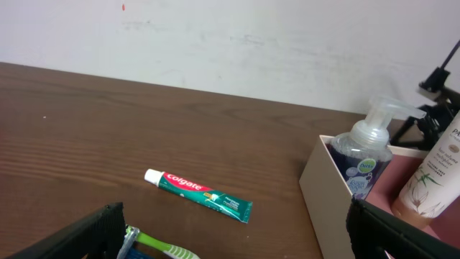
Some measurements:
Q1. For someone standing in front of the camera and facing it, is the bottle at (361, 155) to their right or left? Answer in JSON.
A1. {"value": "left"}

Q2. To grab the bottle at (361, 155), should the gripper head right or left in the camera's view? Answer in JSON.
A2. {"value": "right"}

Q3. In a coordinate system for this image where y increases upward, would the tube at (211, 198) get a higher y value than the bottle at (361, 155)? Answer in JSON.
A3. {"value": "no"}

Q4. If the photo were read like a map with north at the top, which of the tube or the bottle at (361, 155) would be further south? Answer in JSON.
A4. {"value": "the tube"}

